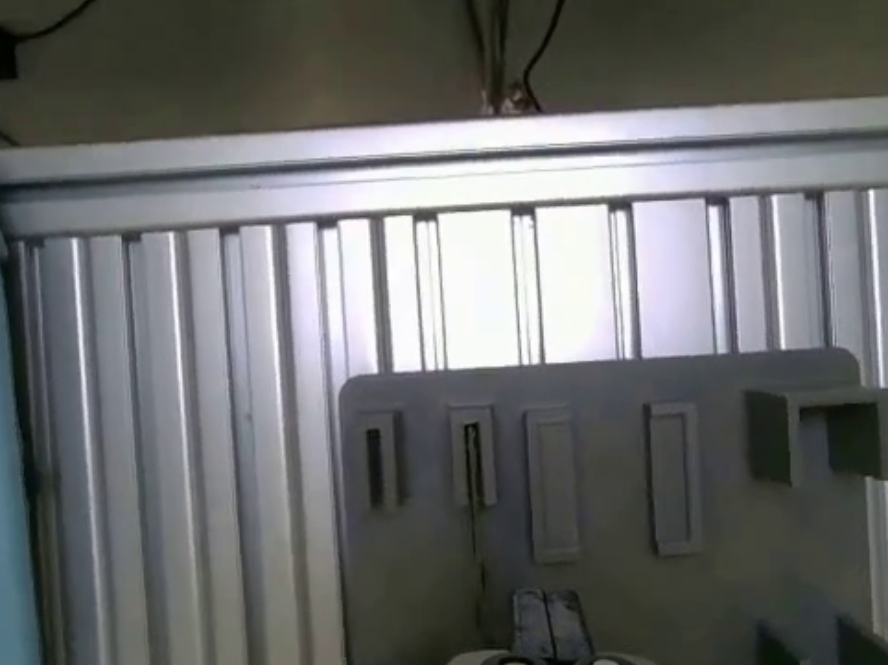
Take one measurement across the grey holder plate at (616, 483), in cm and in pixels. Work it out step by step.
Physical size ≈ 20.8 cm
Opposite edges: (341, 522), (864, 515)
Apparent size = sqrt((864 - 341)^2 + (522 - 515)^2) = 523 px
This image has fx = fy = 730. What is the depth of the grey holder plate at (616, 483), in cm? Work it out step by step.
Distance from the camera = focal length * physical size / apparent size = 730 * 20.8 / 523 = 29.0 cm
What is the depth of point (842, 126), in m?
0.292
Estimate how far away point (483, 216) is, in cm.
29.3
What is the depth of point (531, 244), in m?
0.296
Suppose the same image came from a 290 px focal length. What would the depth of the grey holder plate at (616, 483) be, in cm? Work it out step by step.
Distance from the camera = focal length * physical size / apparent size = 290 * 20.8 / 523 = 11.5 cm
